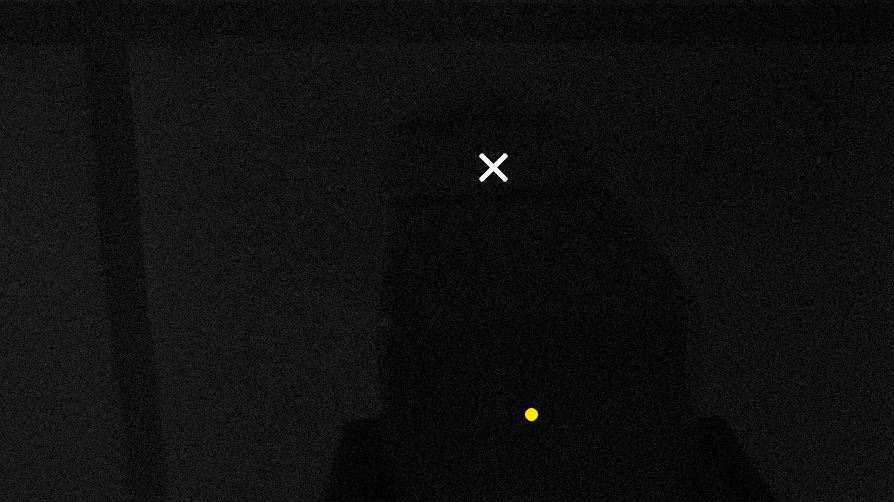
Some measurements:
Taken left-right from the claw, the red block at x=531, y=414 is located 0.1 in to the left.
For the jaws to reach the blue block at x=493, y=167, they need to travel 0.3 in to the left, 2.1 in up and 1.3 in forward.
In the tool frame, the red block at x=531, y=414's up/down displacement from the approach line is 0.8 in up.
